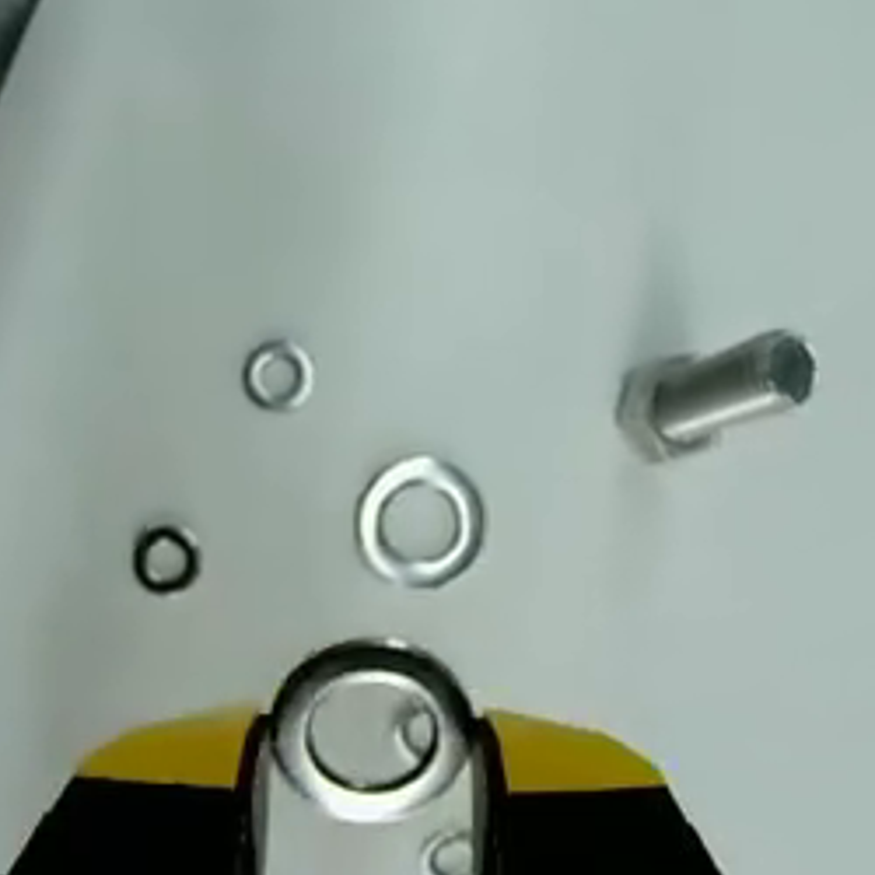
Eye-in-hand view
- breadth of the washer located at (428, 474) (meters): 0.03
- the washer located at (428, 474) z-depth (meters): 0.20
